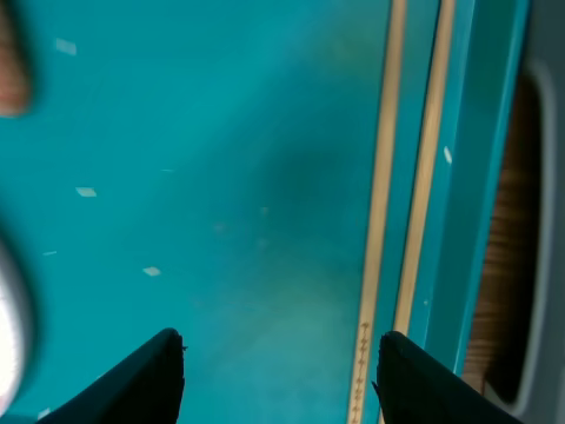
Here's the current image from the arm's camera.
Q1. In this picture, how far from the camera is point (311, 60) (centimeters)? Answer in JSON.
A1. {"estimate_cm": 16.3}

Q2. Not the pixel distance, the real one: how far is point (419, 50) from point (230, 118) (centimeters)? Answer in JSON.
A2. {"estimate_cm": 8.5}

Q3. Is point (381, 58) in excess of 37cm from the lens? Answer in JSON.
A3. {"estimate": false}

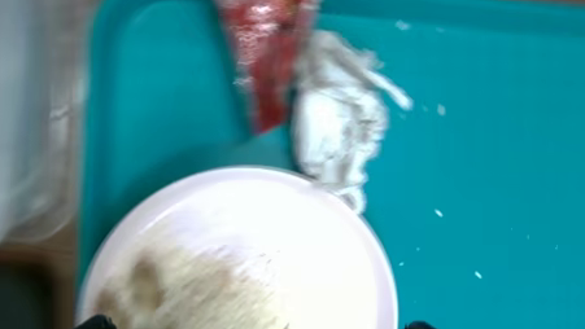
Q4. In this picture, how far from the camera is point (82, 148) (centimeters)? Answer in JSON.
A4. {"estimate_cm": 23.4}

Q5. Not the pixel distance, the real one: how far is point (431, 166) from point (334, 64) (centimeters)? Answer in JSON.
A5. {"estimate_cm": 10.9}

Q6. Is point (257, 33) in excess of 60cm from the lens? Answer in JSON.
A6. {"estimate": false}

